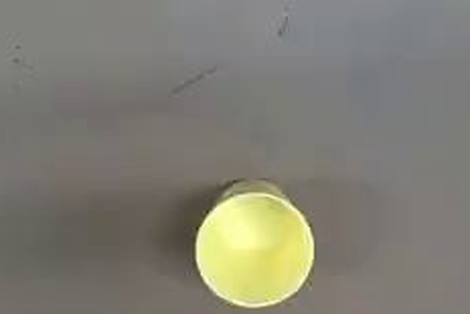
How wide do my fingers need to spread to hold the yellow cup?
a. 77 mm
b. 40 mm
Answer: a. 77 mm
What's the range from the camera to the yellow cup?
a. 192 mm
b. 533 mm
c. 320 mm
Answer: b. 533 mm
